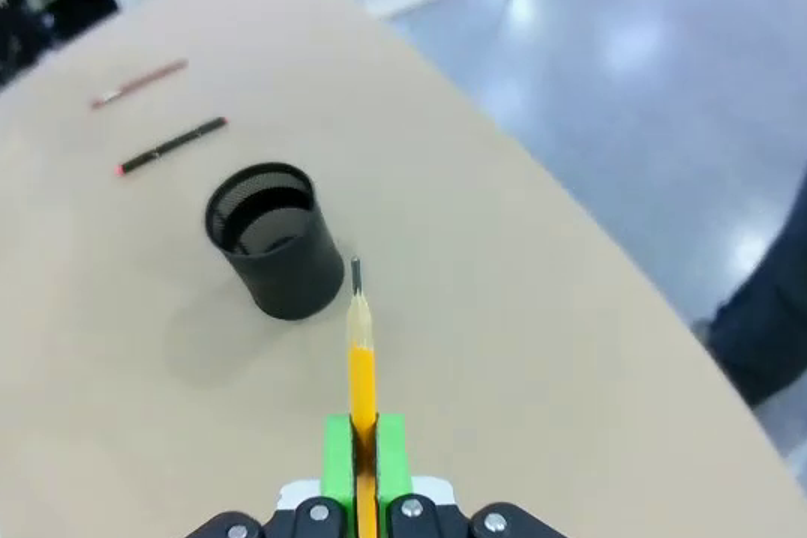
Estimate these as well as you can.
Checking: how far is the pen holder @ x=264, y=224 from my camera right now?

41.9 centimetres

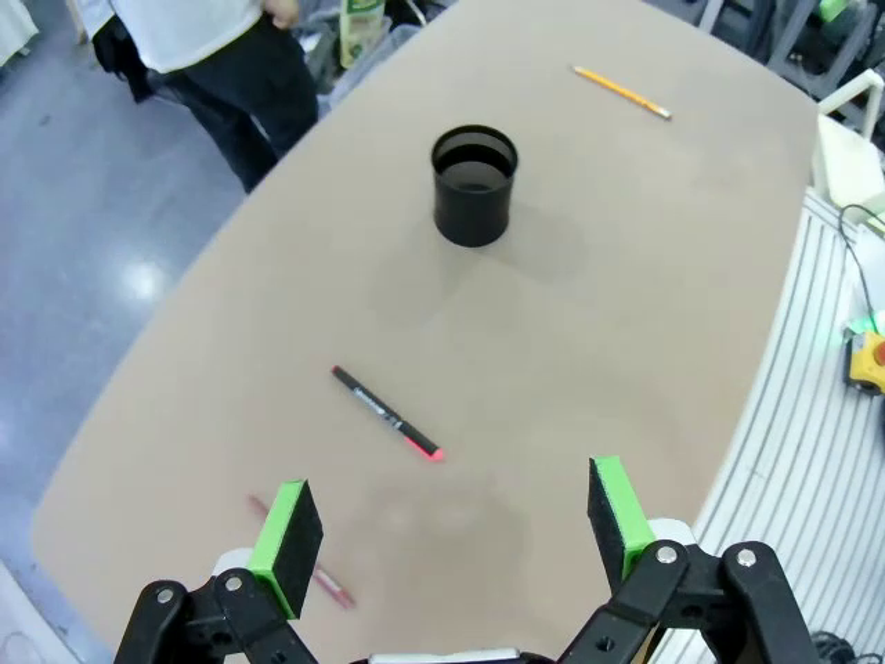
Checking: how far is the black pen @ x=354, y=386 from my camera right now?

47.3 centimetres

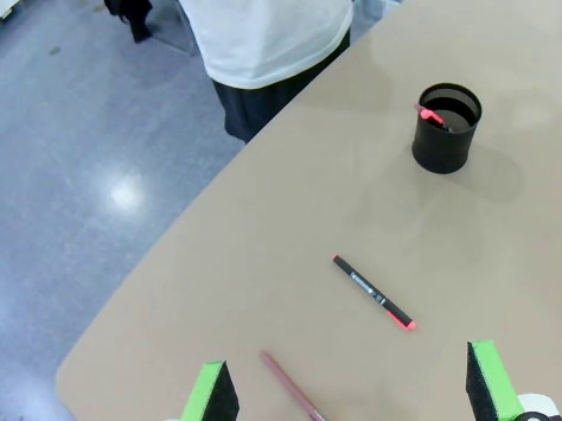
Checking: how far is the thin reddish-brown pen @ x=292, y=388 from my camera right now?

49.5 centimetres

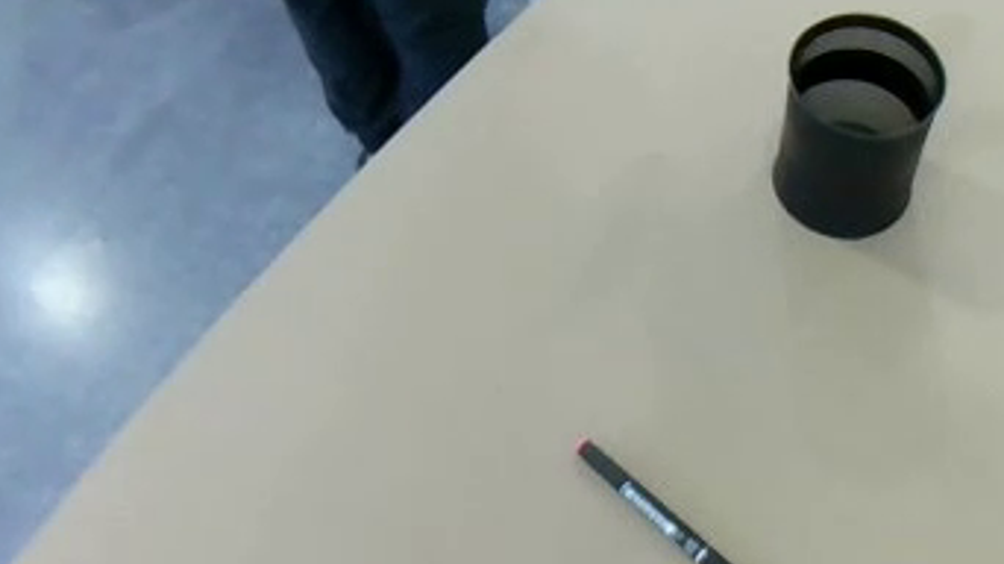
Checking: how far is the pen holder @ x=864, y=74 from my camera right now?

55.9 centimetres

